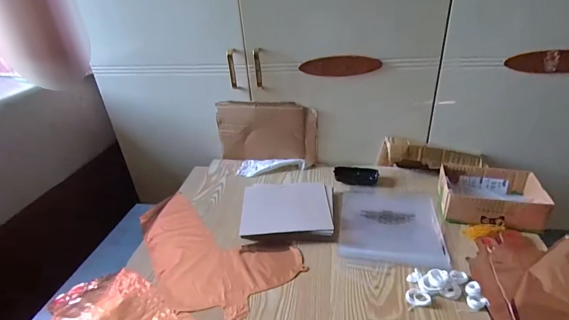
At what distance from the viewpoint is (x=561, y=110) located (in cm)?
87.3

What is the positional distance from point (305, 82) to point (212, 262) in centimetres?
48.3

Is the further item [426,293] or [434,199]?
[434,199]

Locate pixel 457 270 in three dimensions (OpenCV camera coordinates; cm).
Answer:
(30.9, 19.7, 57.8)

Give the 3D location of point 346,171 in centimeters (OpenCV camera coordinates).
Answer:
(16.2, 3.0, 83.9)

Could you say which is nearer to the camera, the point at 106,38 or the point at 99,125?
the point at 106,38

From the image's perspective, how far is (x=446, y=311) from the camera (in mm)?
512

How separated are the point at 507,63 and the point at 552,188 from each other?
1.548 feet

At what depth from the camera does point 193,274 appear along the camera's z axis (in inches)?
24.04

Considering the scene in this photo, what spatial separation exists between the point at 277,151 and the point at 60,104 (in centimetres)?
80.3

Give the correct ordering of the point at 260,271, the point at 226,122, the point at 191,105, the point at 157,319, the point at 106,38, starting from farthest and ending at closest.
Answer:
1. the point at 191,105
2. the point at 106,38
3. the point at 226,122
4. the point at 260,271
5. the point at 157,319

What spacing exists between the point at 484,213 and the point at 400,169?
24.3 centimetres

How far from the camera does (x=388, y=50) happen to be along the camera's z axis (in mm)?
1097

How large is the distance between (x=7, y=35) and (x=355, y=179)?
4.174 ft

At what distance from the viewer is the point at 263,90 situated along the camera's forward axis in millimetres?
842

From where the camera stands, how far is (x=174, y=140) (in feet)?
3.912

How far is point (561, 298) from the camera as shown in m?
0.495

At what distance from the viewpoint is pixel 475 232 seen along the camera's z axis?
2.157 ft

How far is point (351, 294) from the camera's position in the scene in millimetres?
550

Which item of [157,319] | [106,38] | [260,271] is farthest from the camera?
[106,38]

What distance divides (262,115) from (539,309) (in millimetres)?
690

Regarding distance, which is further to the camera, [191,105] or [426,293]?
[191,105]

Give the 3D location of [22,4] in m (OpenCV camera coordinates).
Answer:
(-0.908, -0.540, 1.124)
